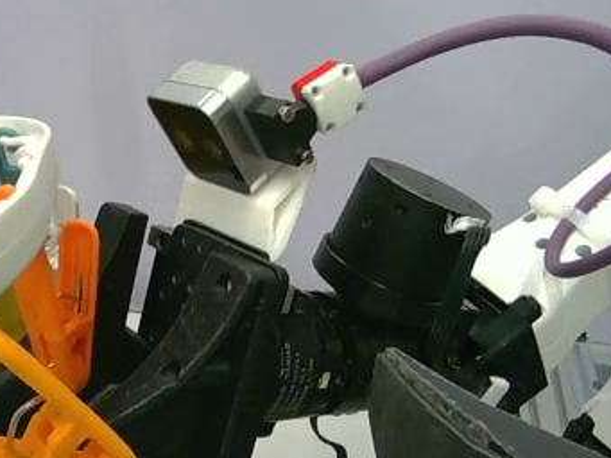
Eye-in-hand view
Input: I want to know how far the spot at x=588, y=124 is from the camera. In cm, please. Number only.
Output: 76.0
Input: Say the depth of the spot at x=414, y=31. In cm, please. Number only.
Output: 73.3
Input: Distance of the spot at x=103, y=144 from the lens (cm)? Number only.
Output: 83.9
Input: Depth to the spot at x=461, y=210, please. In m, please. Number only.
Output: 0.290
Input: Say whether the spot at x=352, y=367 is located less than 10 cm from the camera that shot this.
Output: No
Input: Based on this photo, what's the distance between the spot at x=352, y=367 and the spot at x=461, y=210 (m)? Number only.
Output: 0.077
